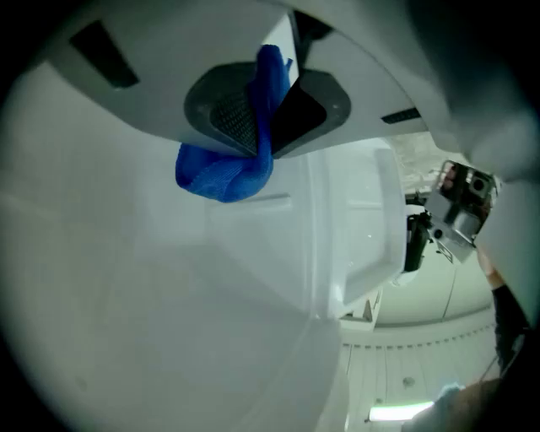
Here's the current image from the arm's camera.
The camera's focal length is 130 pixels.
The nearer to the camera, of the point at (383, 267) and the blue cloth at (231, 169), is the blue cloth at (231, 169).
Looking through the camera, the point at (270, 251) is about 15 centimetres away.
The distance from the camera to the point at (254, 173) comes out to 10 centimetres.
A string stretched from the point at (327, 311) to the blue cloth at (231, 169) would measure 20 centimetres.
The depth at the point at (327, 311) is 14 centimetres.
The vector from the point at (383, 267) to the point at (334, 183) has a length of 23 centimetres.
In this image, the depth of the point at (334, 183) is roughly 16 centimetres.
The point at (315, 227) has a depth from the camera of 14 centimetres.
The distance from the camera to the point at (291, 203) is 14 centimetres.
